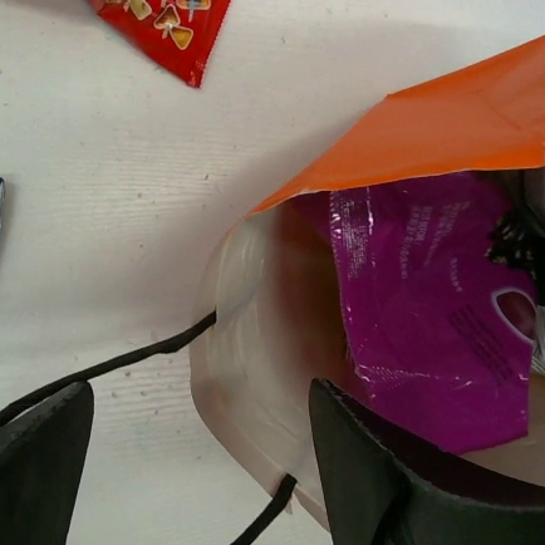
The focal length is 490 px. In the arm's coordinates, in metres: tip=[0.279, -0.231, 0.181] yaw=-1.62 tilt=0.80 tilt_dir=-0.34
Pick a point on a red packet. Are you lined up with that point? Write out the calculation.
Red packet: pixel (175, 32)
Going straight down, the gripper lands at: (137, 321)
Gap right in the picture ≈ 0.021 m
Gap up in the picture ≈ 0.168 m
Picture right, in the arm's axes = (cos(yaw), sin(yaw)) = (cos(-1.62), sin(-1.62)) = (-0.049, -0.999)
Picture up, in the arm's axes = (-sin(yaw), cos(yaw)) = (0.999, -0.049)
Move = gap right × picture right + gap up × picture up = 0.021 × (-0.049, -0.999) + 0.168 × (0.999, -0.049) = (0.167, -0.029) m
New position = tip + move = (0.279, -0.231) + (0.167, -0.029) = (0.446, -0.260) m
Length of the move = √(0.167² + (-0.029)²) = 0.169 m
Lined up (within 0.02 m)? 0.169 ≥ 0.02, so no
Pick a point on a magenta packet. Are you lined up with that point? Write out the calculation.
Magenta packet: pixel (440, 317)
Going straight down, the gripper lands at: (137, 321)
Gap right in the picture ≈ 0.100 m
Gap up in the picture ≈ 0.016 m
Picture right, in the arm's axes = (cos(yaw), sin(yaw)) = (cos(-1.62), sin(-1.62)) = (-0.049, -0.999)
Picture up, in the arm's axes = (-sin(yaw), cos(yaw)) = (0.999, -0.049)
Move = gap right × picture right + gap up × picture up = 0.100 × (-0.049, -0.999) + 0.016 × (0.999, -0.049) = (0.011, -0.101) m
New position = tip + move = (0.279, -0.231) + (0.011, -0.101) = (0.290, -0.332) m
Length of the move = √(0.011² + (-0.101)²) = 0.102 m
Lined up (within 0.02 m)? 0.102 ≥ 0.02, so no
